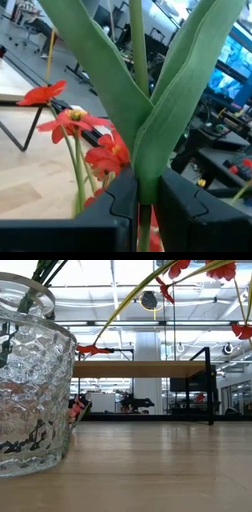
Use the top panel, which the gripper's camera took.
Q1. Depth reading at the spot at pixel [172, 224], in cm? Roughly is fine.
A1. Approximately 7 cm.

Q2. Figure out whether the spot at pixel [197, 73] or the spot at pixel [212, 154] is nearer the camera.
A2. The spot at pixel [197, 73].

Q3. From the camera, how far is the spot at pixel [225, 85], in cm? Roughly is fine.
A3. Approximately 136 cm.

